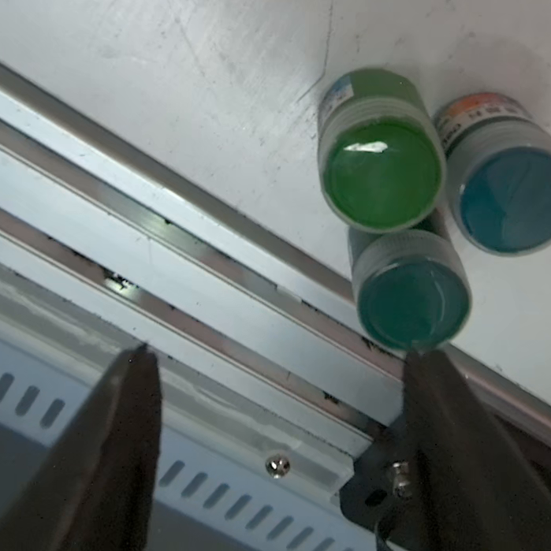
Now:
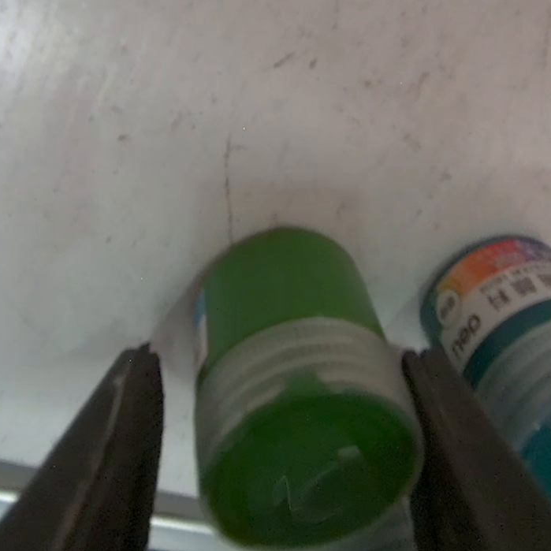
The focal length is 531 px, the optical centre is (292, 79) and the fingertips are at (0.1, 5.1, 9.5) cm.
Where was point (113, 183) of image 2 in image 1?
out of view
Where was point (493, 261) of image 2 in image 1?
[479, 100]
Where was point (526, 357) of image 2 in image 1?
[483, 135]
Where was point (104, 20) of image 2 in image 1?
out of view
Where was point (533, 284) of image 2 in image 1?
[499, 110]
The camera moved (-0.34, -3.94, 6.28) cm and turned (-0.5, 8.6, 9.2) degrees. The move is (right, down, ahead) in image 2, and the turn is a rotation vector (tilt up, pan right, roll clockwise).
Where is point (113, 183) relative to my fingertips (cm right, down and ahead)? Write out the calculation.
In image 1: out of view, so can't triangulate
Depth ≈ 9.3 cm
Right of the camera = (x - centre x) · depth / focal length = (113 - 292) · 9.3 / 531 = -3.1 cm
Down from the camera = (y - centre y) · depth / focal length = (183 - 79) · 9.3 / 531 = 1.8 cm
From the fingertips = (right, down, depth) - fingertips = (-3.1, 1.8, 9.3) - (0.1, 5.1, 9.5) = (-3.2, -3.3, -0.2) cm
Between the fingers? no
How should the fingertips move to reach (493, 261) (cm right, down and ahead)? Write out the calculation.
In image 1: (479, 100)
Lens distortion: small
Without the rotation = (479, 100) rotated by (0.5, -8.6, -9.2) degrees = (394, 72)
Parallax in y = 72 - 261 = -189 px
Pixels from centre = 72 - 79 = -7 px
Depth = (focal length · move down - pixels from centre · move ahead) / parallax = (531 · (-3.94) - (-7) · 6.28) / (-189) = (-2092.14 - (-43.96)) / (-189) = -2048.18 / (-189) = 10.8 cm
Right of the camera ≈ 4.1 cm
Down from the camera ≈ 3.5 cm
From the fingertips = (right, down, depth) - fingertips = (4.1, 3.5, 10.8) - (0.1, 5.1, 9.5) = (4.0, -1.6, 1.3) cm
Between the fingers? no
